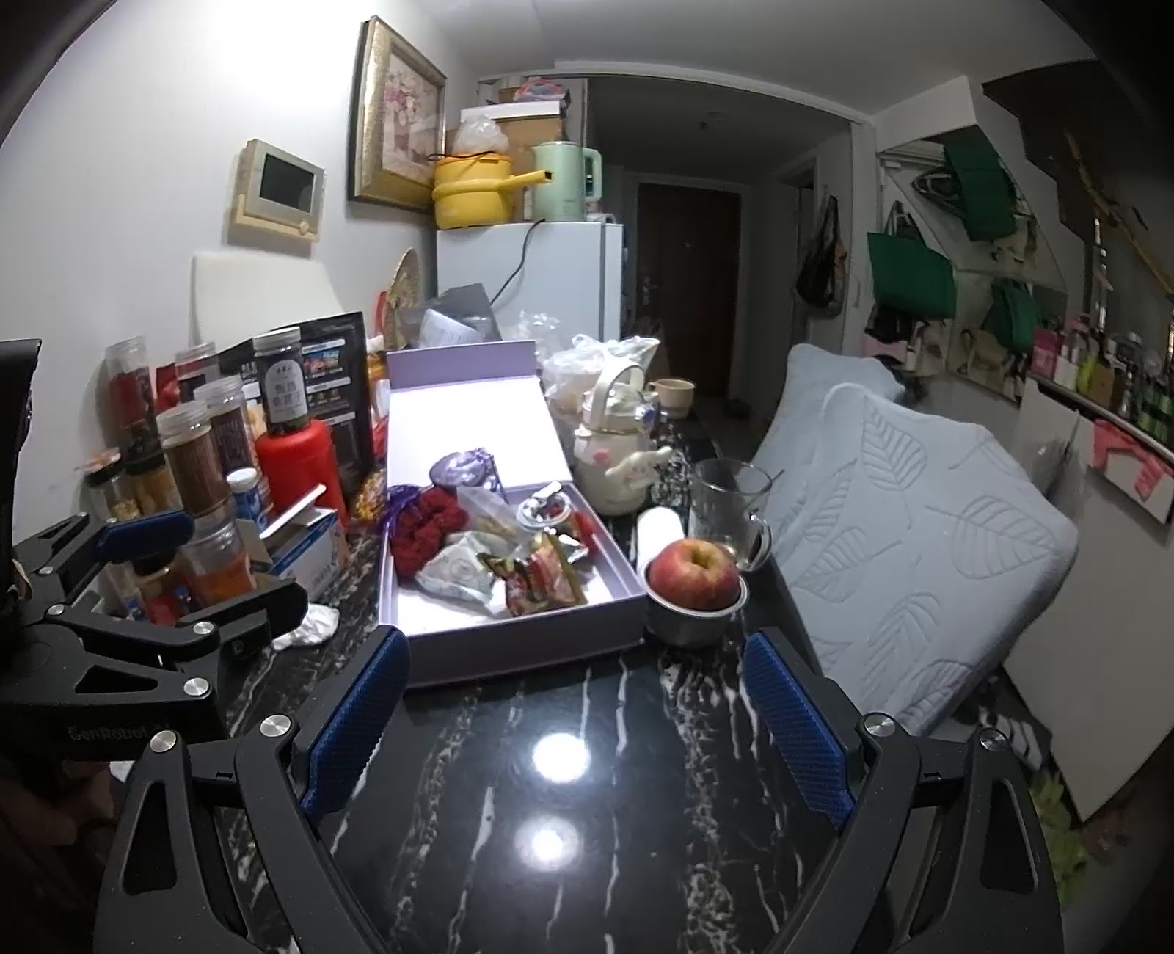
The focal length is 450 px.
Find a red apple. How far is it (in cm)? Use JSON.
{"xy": [695, 574], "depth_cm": 35.4}
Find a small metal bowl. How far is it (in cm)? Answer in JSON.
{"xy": [682, 627], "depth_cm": 36.2}
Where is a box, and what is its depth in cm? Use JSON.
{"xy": [467, 395], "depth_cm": 62.6}
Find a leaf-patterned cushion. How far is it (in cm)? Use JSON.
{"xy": [923, 551], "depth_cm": 38.8}
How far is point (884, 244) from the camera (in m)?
1.33
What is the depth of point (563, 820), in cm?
24.3
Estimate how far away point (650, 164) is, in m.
2.92
